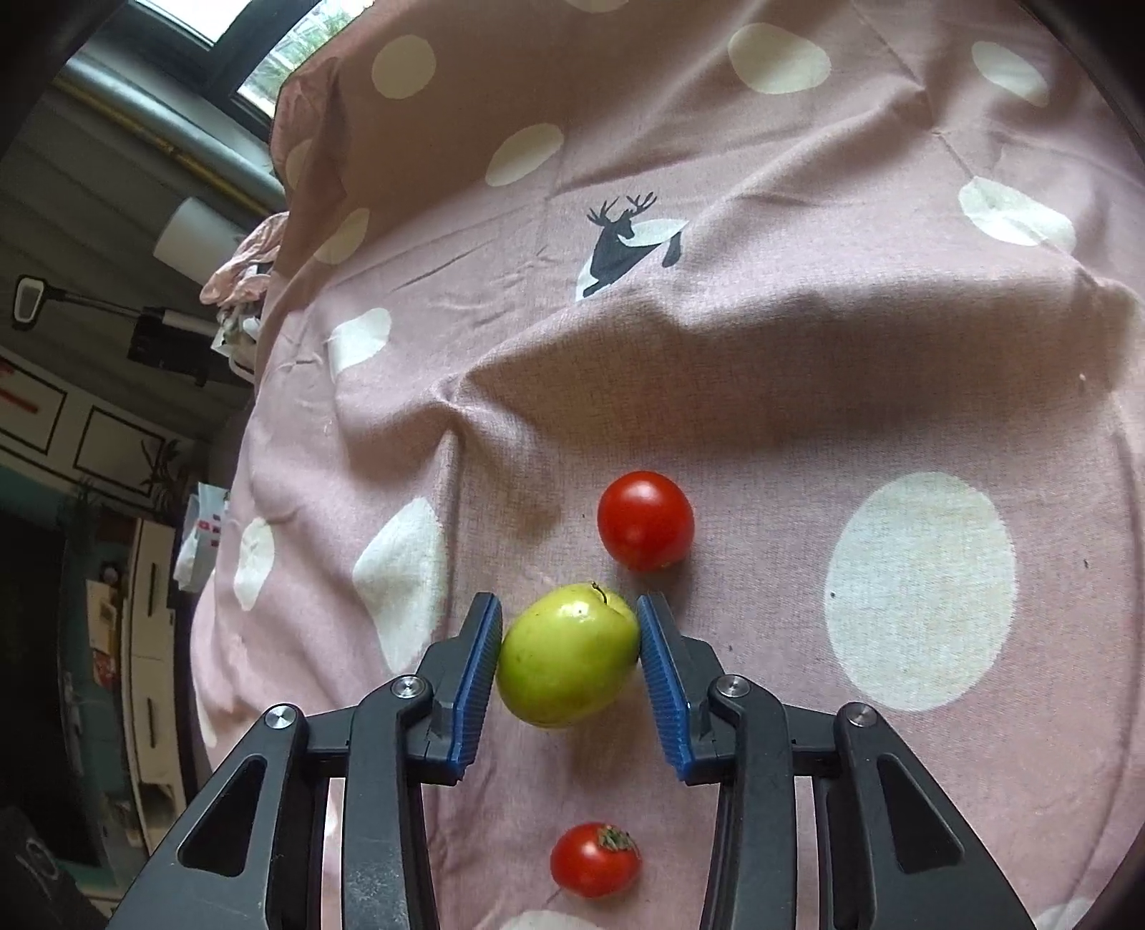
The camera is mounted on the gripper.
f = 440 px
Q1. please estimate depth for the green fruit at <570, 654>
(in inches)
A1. about 4.0 in

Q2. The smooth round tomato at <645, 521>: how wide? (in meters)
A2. about 0.027 m

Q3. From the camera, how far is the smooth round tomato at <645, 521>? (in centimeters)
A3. about 12.2 cm

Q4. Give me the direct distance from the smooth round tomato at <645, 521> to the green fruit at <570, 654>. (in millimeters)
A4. about 43 mm

